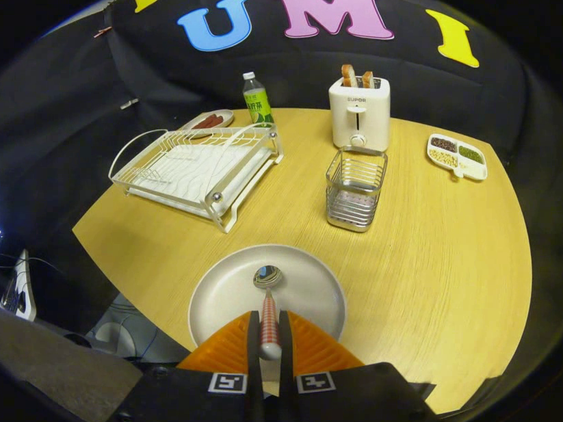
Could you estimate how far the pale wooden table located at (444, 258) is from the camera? The camera is 245mm from the pale wooden table located at (444, 258).
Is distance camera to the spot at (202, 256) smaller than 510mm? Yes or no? yes
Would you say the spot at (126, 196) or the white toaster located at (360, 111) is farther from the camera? I'd go with the spot at (126, 196).
